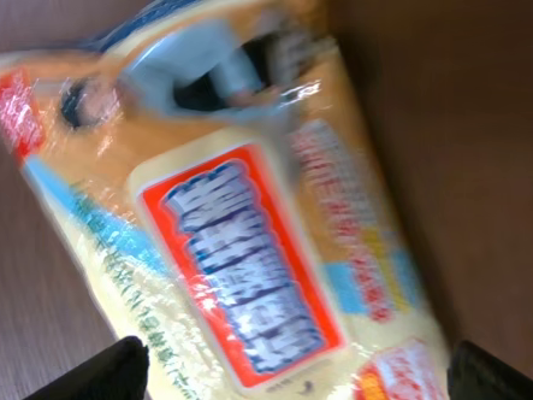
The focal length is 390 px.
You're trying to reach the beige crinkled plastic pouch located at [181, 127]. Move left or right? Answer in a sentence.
For alignment with the beige crinkled plastic pouch located at [181, 127], the direction of travel is left.
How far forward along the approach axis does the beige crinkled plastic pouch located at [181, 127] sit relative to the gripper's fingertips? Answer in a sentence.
The fingertips would draw even with the beige crinkled plastic pouch located at [181, 127] after a forward move of 6.2 cm.
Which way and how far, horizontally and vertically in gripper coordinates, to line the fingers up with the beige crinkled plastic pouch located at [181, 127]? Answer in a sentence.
It's 4.0 cm to the left and 4.3 cm up in the gripper's frame.
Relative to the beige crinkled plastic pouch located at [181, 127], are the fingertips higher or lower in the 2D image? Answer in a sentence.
The fingertips are lower in the 2D image.
